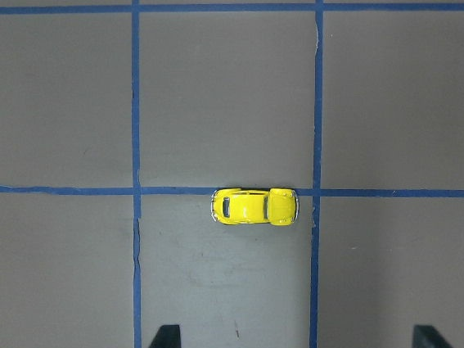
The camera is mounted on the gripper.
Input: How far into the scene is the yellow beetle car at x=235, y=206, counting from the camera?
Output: The yellow beetle car at x=235, y=206 sits 47.0 centimetres from the camera.
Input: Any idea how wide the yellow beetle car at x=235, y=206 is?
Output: The width across the yellow beetle car at x=235, y=206 works out to 4.2 centimetres.
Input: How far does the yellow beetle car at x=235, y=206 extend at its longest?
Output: The longest side of the yellow beetle car at x=235, y=206 is approximately 11.2 centimetres.
